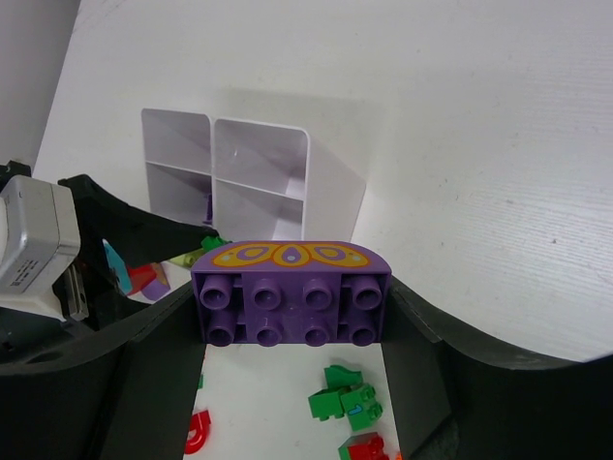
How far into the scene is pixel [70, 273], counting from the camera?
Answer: I'd say 8.5 inches.
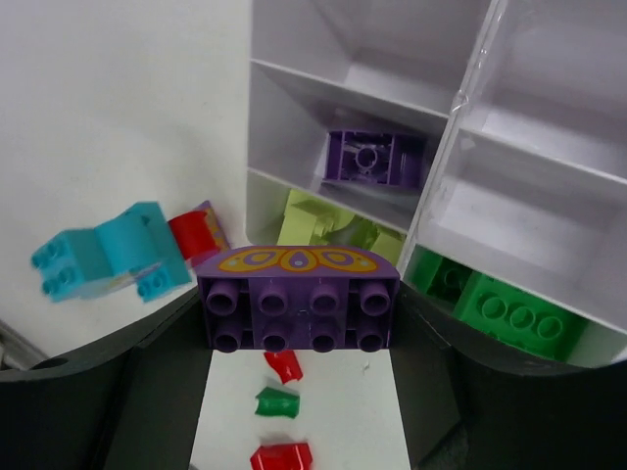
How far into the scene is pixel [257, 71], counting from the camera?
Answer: I'd say 7.1 inches.
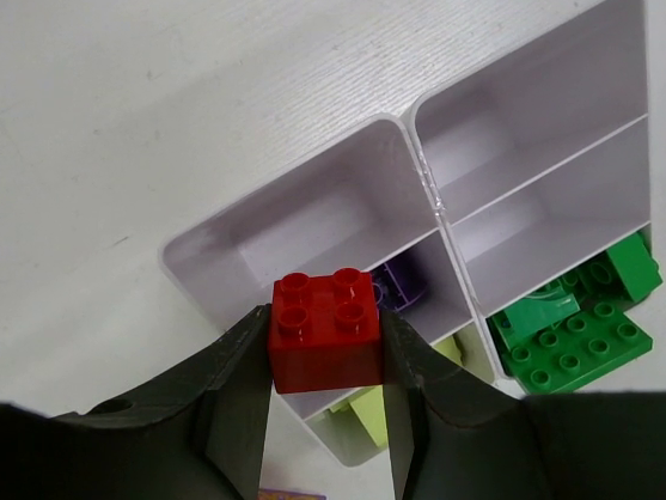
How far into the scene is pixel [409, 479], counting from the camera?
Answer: I'd say 3.2 inches.
